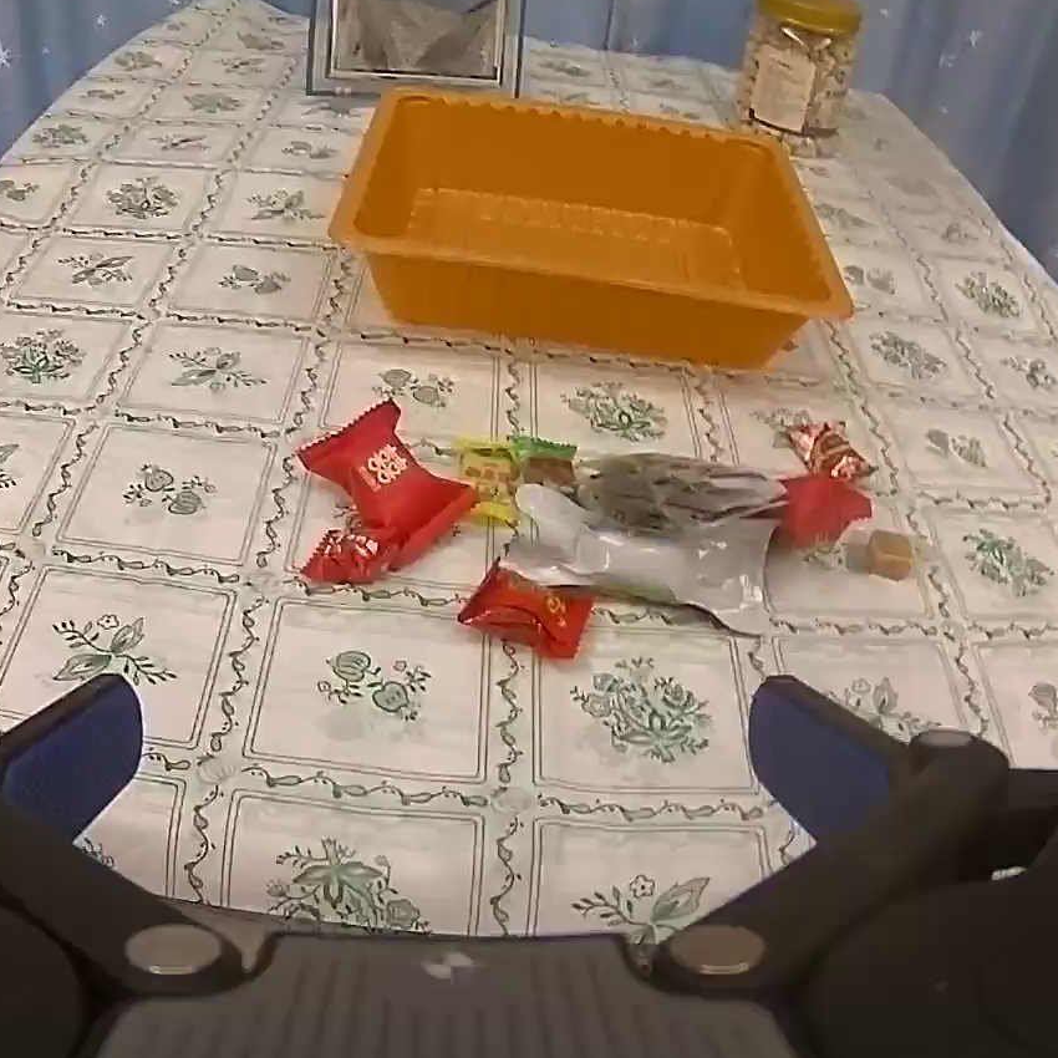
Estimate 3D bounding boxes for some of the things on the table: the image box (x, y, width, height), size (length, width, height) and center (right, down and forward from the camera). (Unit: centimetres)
1. red candy packet: [457, 561, 138, 99], [4.6, 2.8, 1.7], [-0.1, 3.2, 36.3] cm
2. red candy packet: [300, 529, 90, 55], [3.4, 1.6, 1.8], [-7.3, 1.1, 36.8] cm
3. silver snack packet: [503, 484, 272, 151], [11.4, 3.0, 2.5], [4.8, 1.4, 38.4] cm
4. red candy packet: [297, 400, 181, 168], [6.6, 4.4, 2.9], [-6.1, -2.0, 39.1] cm

